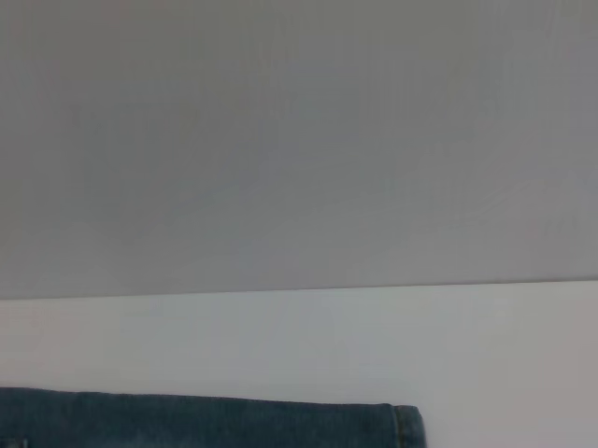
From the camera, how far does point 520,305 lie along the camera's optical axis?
44.8cm

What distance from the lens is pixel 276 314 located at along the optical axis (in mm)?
467

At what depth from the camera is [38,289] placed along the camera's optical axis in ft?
1.63

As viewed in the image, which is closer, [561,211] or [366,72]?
[366,72]

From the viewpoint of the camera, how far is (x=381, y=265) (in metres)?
0.46

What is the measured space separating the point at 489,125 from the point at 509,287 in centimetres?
16.0

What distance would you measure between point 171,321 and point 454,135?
0.885ft

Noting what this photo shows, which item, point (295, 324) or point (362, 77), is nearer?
point (362, 77)

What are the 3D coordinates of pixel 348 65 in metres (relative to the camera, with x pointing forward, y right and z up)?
(0.341, 0.026, 0.096)

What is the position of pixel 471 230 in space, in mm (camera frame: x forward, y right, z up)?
(428, 125, -4)

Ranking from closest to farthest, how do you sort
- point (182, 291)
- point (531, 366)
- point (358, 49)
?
point (358, 49)
point (531, 366)
point (182, 291)

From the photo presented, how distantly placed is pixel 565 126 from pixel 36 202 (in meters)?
0.37

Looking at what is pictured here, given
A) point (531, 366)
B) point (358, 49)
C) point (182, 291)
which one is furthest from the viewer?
point (182, 291)

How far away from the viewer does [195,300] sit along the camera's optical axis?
0.49m

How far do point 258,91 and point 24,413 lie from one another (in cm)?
27.1

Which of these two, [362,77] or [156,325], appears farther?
[156,325]

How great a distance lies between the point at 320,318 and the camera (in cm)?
45.8

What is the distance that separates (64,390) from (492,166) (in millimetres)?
348

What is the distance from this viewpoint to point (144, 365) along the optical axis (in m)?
0.44

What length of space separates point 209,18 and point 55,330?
0.30m

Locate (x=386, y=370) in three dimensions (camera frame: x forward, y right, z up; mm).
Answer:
(411, 59, -105)

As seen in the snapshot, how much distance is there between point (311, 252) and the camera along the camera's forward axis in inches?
17.77

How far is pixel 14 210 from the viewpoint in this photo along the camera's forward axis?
0.43 metres
